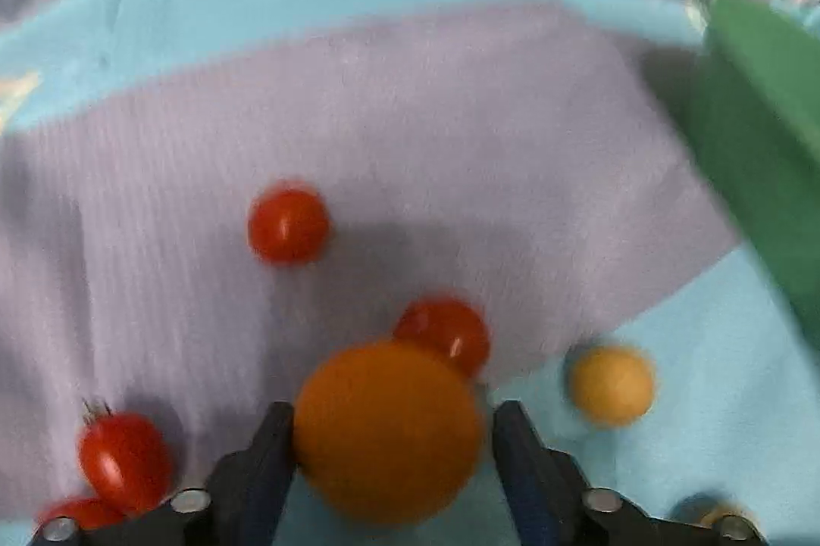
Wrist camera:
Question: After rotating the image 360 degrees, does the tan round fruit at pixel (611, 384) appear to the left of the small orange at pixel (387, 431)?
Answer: no

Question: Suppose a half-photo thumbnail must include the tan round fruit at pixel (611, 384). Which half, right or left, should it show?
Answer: right

